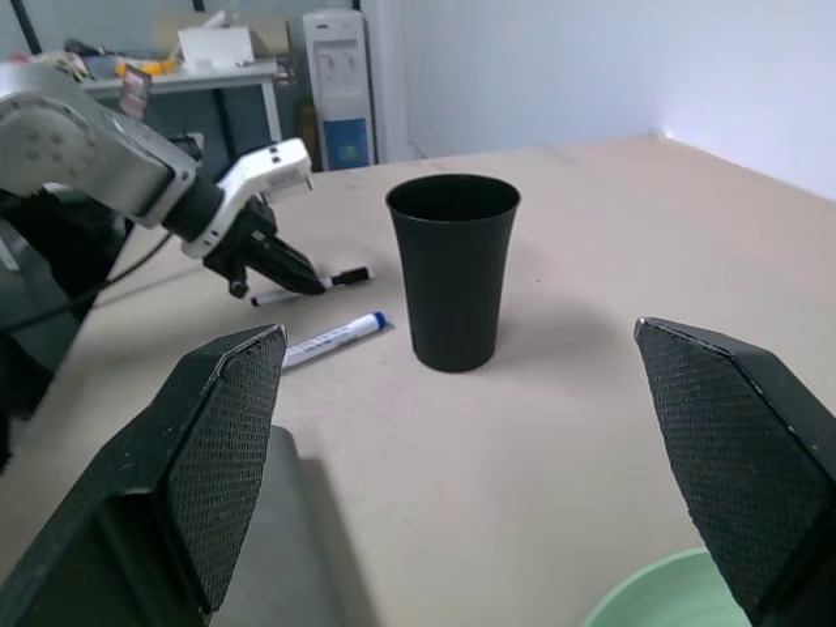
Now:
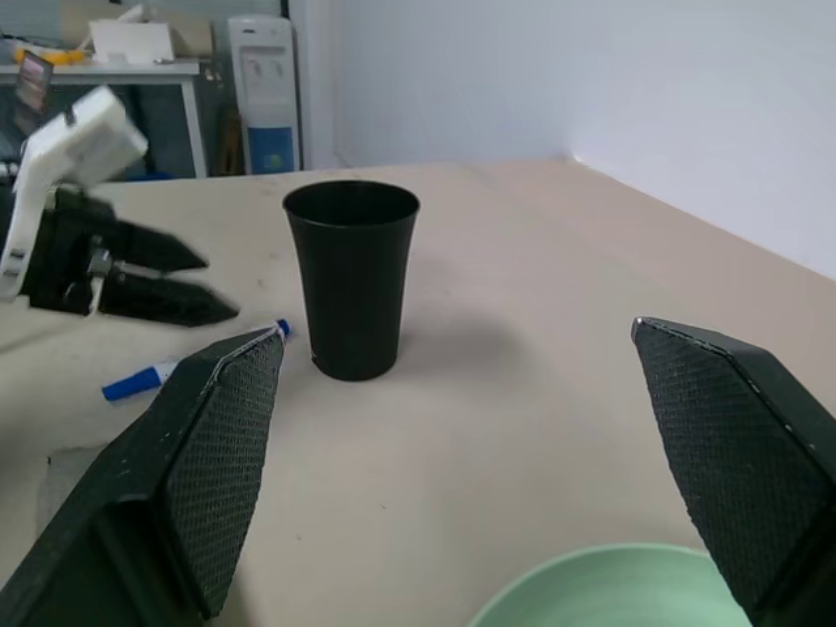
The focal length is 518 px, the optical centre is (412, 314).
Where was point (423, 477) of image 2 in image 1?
[530, 468]
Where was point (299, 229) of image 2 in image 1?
[402, 225]
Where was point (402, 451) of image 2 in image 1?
[507, 442]
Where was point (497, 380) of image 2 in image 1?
[597, 372]
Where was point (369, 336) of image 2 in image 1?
[468, 328]
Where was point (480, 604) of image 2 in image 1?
[596, 596]
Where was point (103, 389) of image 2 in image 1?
hidden
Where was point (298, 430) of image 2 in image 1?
[403, 420]
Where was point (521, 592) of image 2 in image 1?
[642, 587]
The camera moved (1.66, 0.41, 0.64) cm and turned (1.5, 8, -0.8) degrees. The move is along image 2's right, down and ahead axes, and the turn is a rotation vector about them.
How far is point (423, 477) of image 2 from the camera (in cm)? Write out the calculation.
Match in image 1: (530, 468)
Lens distortion: small
Without the rotation = (530, 468) rotated by (-1.5, -8, 0.8) degrees = (454, 481)
Disparity in x = 454 - 423 = 31 px
Pixels from centre = 454 - 412 = 42 px
Depth = (focal length × move right - pixels from centre × move ahead) / disparity = (518 × 1.66 - 42 × 0.64) / 31 = (859.88 - 26.88) / 31 = 833 / 31 = 26.9 cm
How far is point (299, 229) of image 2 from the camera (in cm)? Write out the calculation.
Match in image 1: (402, 225)
Lens distortion: small
Without the rotation = (402, 225) rotated by (-1.5, -8, 0.8) degrees = (330, 237)
Disparity in x = 330 - 299 = 31 px
Pixels from centre = 330 - 412 = -82 px
Depth = (focal length × move right - pixels from centre × move ahead) / disparity = (518 × 1.66 - (-82) × 0.64) / 31 = (859.88 - (-52.48)) / 31 = 912.36 / 31 = 29.4 cm
